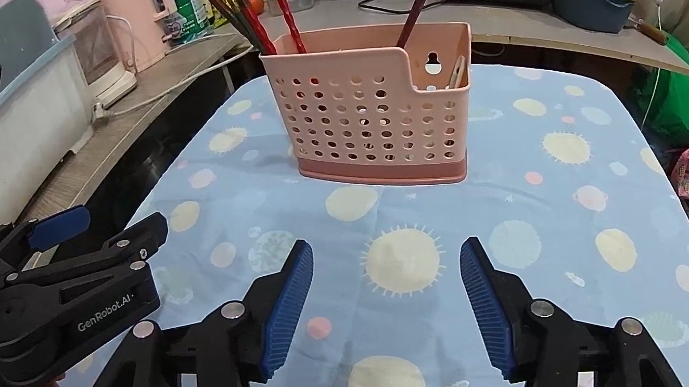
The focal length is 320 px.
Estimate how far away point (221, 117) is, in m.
0.485
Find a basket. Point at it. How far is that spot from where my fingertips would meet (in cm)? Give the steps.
Where the fingertips would meet: at (389, 256), depth ≈ 12.9 cm
Basket: at (369, 108), depth ≈ 27.7 cm
Forward = object depth − fingertip depth = 27.7 − 12.9 = 14.8 cm
Right of the fingertips ≈ -1.6 cm
Down from the fingertips ≈ -8.7 cm
Straight-line distance = √(forward² + right² + down²) = √(14.8² + (-1.6)² + (-8.7)²) = 17.2 cm
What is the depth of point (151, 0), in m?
0.528
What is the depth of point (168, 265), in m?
0.275
